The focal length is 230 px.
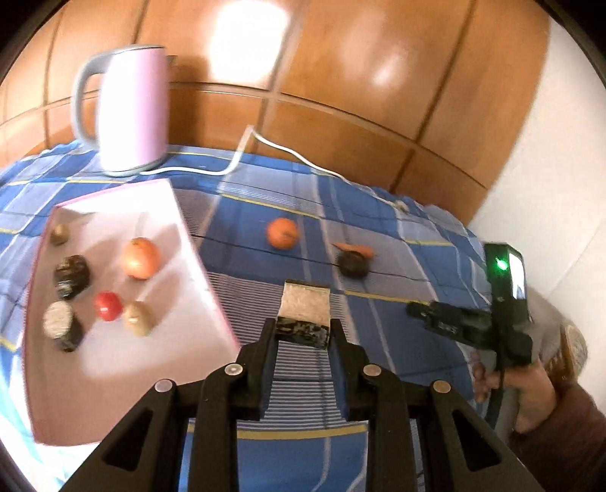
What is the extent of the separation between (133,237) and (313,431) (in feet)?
0.902

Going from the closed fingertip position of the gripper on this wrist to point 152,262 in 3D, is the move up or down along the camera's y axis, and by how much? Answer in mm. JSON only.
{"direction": "up", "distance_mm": 36}

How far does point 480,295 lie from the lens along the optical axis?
38.1 cm

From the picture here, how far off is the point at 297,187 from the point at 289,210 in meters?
0.097

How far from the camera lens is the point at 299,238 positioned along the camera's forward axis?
1.064 feet

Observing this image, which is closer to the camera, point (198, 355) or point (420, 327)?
point (198, 355)

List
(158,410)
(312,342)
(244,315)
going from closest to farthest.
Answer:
1. (158,410)
2. (312,342)
3. (244,315)

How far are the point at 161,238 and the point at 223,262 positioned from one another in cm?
8.3

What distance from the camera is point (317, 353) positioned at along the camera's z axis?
7.91 inches

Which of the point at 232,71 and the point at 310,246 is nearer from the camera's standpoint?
the point at 310,246

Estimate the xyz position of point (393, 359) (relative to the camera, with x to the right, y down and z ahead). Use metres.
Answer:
(0.097, 0.101, 0.217)

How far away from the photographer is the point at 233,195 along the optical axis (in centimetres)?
35.1

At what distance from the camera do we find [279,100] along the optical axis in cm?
43.2

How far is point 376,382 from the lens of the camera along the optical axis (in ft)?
0.221

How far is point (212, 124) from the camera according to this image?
44.8 centimetres

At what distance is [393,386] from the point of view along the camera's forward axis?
0.065 metres

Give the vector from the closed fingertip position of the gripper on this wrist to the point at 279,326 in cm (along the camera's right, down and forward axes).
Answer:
(-1.0, -0.4, -2.0)

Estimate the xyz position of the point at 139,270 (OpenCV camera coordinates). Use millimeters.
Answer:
(-148, 6, 177)

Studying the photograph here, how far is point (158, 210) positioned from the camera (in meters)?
0.266

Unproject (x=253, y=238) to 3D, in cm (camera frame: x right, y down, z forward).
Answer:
(-6.1, -3.2, 29.3)

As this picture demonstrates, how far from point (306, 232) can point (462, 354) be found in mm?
288

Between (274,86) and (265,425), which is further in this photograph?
(274,86)

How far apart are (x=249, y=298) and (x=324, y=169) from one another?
1.285ft

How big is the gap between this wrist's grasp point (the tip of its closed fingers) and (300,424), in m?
0.091

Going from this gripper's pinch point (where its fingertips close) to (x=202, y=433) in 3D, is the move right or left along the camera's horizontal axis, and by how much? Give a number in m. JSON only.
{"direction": "left", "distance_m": 0.026}

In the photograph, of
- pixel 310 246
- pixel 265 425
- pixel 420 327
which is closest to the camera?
pixel 265 425

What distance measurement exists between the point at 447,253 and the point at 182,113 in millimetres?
674
